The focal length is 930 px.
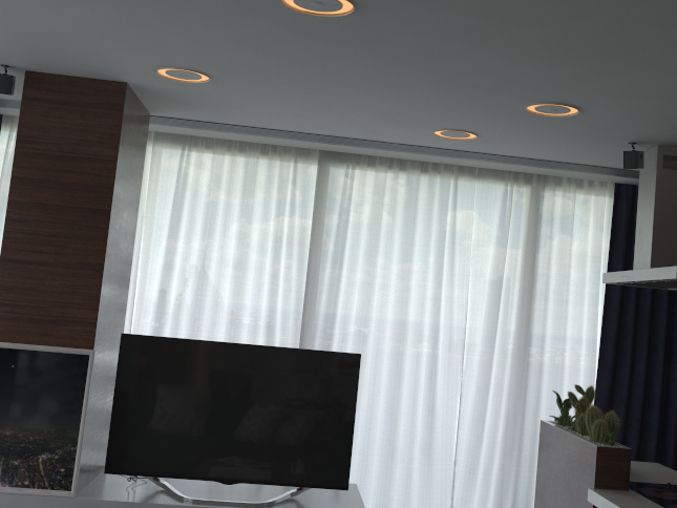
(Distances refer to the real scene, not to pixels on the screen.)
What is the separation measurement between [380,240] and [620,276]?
71.3 inches

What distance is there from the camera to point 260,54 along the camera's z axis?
3924 millimetres

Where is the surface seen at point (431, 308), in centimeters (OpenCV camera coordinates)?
(63, 36, 626)

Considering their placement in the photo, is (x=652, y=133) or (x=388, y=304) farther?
(x=388, y=304)

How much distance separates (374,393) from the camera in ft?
20.3

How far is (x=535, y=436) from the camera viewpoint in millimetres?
6249

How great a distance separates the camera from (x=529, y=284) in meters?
6.26

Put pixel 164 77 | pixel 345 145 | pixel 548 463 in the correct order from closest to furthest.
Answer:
1. pixel 164 77
2. pixel 548 463
3. pixel 345 145

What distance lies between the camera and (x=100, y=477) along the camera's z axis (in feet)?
16.8

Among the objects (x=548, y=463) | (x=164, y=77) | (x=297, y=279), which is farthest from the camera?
(x=297, y=279)

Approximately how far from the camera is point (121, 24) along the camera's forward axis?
371 cm

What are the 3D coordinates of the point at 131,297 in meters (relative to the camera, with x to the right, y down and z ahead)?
(-1.34, 0.28, 6.18)

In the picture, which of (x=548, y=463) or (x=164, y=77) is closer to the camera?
(x=164, y=77)

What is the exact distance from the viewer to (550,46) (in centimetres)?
337

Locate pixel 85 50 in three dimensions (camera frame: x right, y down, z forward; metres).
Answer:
(-1.13, -0.91, 4.20)

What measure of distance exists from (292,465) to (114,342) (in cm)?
122

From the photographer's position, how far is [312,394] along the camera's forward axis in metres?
4.87

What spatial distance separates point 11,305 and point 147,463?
1.03 metres

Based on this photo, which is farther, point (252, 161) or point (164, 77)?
point (252, 161)

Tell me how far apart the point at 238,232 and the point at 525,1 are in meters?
3.61

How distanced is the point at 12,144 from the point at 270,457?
9.31 feet

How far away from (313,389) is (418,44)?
2065 millimetres

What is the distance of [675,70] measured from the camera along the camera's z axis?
3.50 meters
